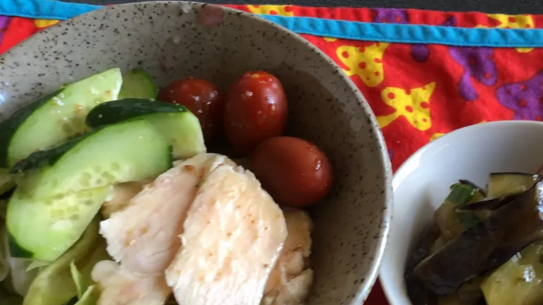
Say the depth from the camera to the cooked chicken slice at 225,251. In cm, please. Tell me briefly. 30.4 centimetres or so.
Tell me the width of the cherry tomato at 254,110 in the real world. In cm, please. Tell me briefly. The cherry tomato at 254,110: about 2.5 centimetres.
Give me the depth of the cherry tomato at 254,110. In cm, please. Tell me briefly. Close to 32.4 centimetres.
